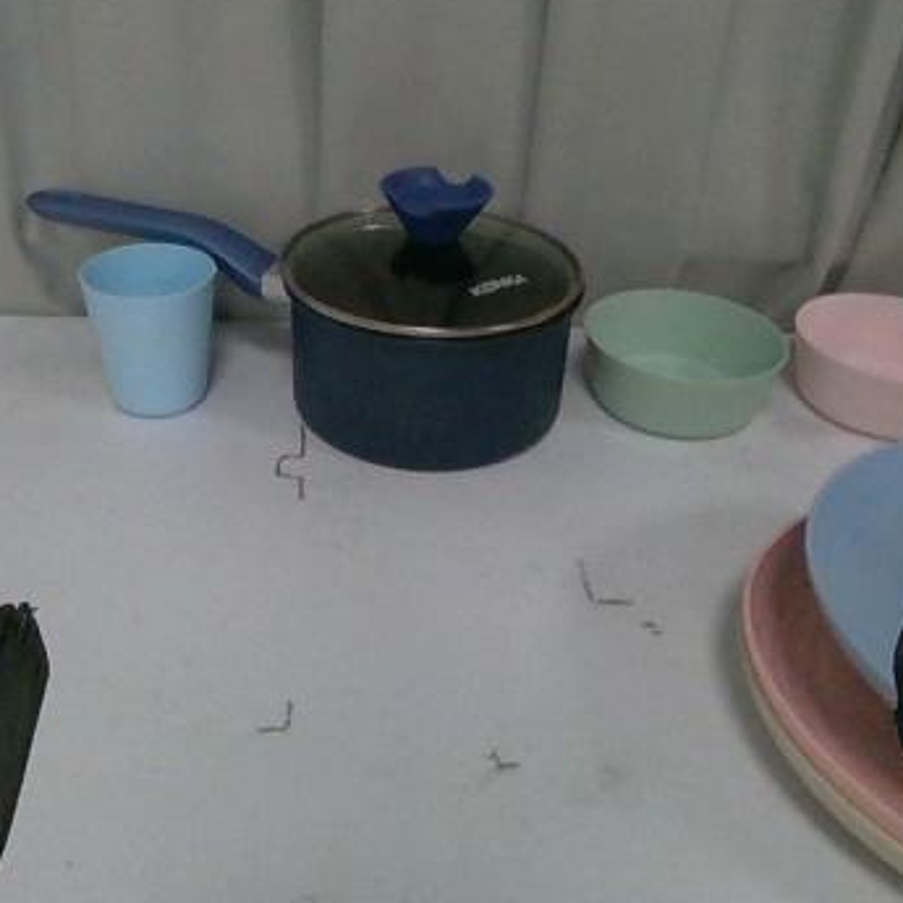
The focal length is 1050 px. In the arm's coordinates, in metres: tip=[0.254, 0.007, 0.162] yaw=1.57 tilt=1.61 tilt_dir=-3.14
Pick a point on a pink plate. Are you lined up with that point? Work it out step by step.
Pink plate: pixel (828, 718)
Going straight down, the gripper lands: below the image
Offset right in the image: about 0.185 m
Offset up in the image: about 0.220 m
Image right, in the arm's axes = (cos(yaw), sin(yaw)) = (cos(1.57), sin(1.57)) = (0.001, 1.000)
Image up, in the arm's axes = (-sin(yaw), cos(yaw)) = (-1.000, 0.001)
Move = offset right * image right + offset up * image up = 0.185 * (0.001, 1.000) + 0.220 * (-1.000, 0.001) = (-0.220, 0.185) m
Target = tip + move = (0.254, 0.007) + (-0.220, 0.185) = (0.034, 0.192) m
Length of the move = sqrt((-0.220)^2 + 0.185^2) = 0.287 m
Lined up (within 0.02 m)? 0.287 >= 0.02, so no
